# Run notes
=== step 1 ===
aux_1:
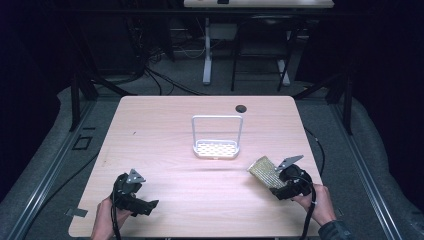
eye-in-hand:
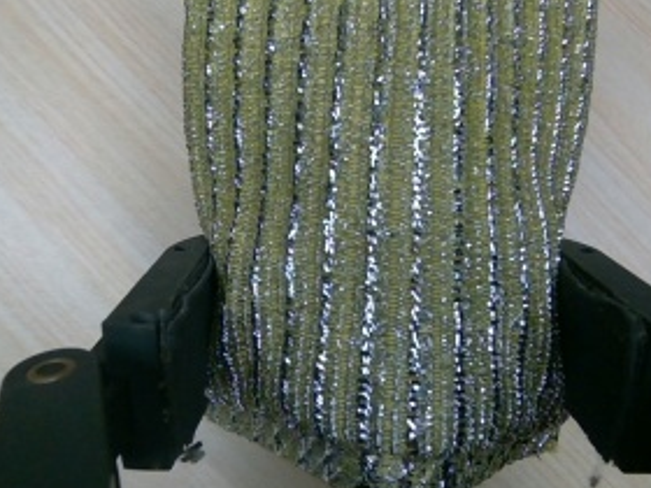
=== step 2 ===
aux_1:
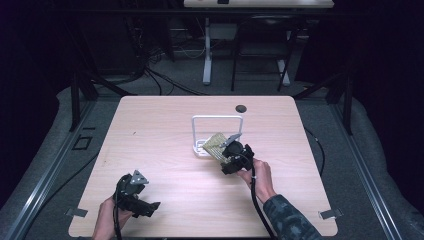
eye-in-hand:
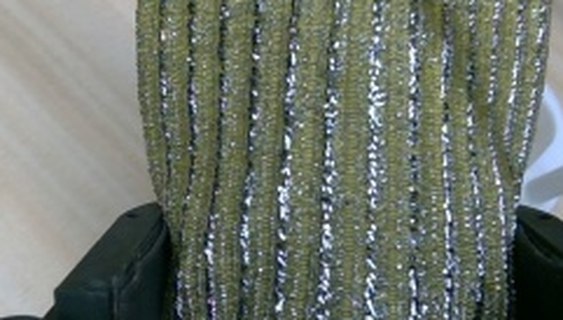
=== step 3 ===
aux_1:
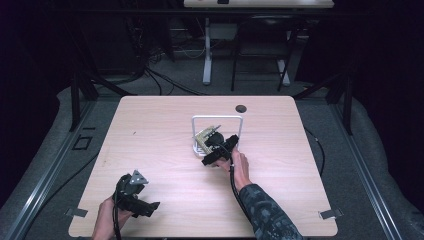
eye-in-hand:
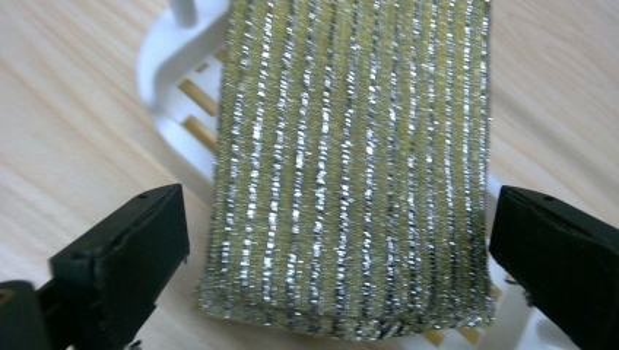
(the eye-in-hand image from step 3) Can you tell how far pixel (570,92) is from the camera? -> 16.3 centimetres, roughly.
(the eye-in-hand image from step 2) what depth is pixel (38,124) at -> That's 16.0 centimetres.
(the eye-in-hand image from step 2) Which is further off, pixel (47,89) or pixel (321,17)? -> Pixel (47,89) sits farther back.
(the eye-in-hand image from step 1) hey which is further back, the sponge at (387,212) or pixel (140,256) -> I'd go with pixel (140,256).
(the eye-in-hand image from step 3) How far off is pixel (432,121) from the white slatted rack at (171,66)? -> It's about 8.7 centimetres.
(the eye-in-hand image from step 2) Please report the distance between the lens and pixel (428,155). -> Around 7.2 centimetres.
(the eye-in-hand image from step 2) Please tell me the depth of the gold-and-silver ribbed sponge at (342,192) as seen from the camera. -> The gold-and-silver ribbed sponge at (342,192) sits about 7.2 centimetres away.
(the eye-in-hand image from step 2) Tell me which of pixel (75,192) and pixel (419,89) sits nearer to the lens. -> Pixel (419,89), I think.
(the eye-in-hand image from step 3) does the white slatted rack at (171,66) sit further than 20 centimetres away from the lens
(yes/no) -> No.
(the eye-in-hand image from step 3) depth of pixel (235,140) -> It's 9.4 centimetres away.
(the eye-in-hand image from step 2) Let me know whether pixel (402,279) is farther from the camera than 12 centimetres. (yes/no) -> No.
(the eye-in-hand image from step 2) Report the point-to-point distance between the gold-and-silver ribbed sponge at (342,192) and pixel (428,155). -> About 1.3 centimetres apart.
